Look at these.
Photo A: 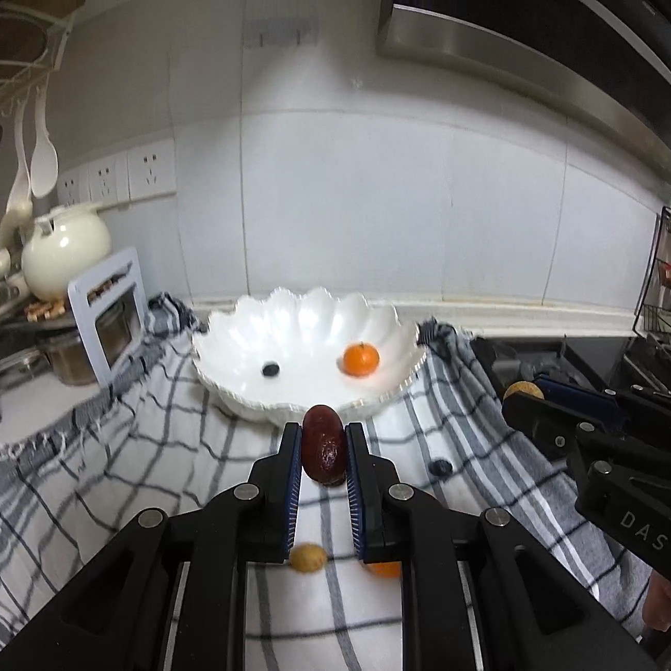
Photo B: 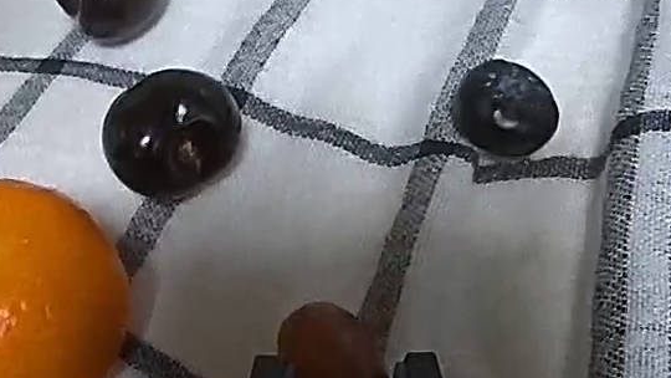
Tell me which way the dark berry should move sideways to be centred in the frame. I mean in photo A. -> left
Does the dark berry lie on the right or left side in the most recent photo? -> left
